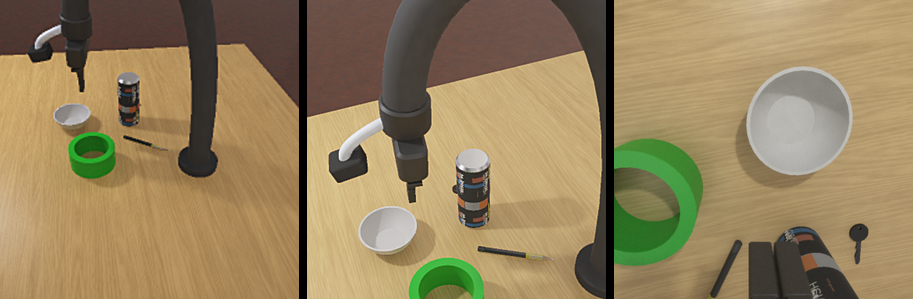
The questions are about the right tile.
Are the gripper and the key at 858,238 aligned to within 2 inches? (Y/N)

N.

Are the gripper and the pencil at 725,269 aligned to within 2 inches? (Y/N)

N.

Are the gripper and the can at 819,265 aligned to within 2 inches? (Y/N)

N.

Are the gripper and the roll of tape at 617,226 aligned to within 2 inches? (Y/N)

N.

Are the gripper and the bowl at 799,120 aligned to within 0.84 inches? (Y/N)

N.

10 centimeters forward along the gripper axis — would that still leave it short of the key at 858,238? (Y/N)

Y.

